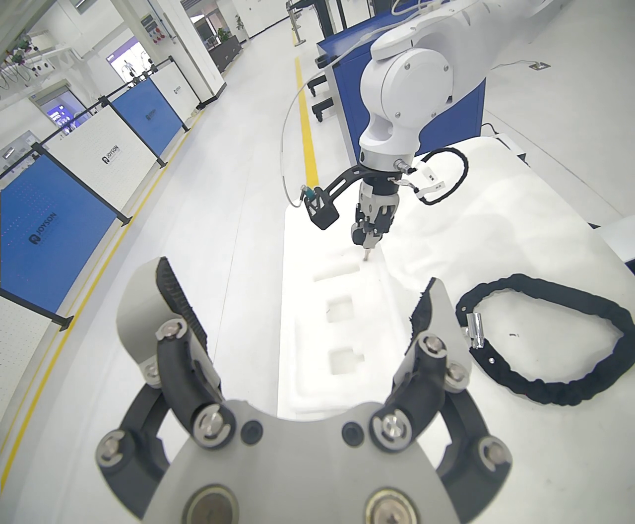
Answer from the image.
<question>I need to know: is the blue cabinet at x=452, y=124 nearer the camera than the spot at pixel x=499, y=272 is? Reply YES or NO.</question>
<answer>NO</answer>
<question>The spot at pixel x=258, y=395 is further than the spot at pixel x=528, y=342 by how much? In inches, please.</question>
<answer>Approximately 30.5 in.</answer>
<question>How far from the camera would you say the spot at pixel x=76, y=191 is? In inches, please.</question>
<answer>Maybe 97.7 in.</answer>
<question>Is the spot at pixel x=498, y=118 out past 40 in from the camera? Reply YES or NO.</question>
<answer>YES</answer>
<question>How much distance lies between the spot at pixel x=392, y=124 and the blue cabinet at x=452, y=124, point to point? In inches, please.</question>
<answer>approx 43.9 in</answer>
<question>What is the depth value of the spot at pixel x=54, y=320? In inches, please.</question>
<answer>It's roughly 83.5 in from the lens.</answer>
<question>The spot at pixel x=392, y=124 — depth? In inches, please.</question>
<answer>Roughly 11.6 in.</answer>
